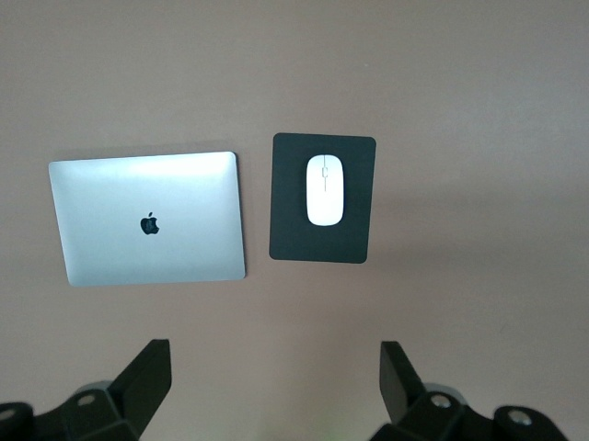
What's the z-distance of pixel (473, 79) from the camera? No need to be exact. Close to 22 inches.
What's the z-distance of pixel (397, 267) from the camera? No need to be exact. Close to 24 inches.
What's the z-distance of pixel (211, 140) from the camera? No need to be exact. Close to 22 inches.
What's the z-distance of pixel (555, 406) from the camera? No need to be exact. Close to 26 inches.
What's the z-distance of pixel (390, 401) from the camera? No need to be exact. Close to 5 inches.
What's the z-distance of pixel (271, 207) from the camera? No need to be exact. Close to 23 inches.
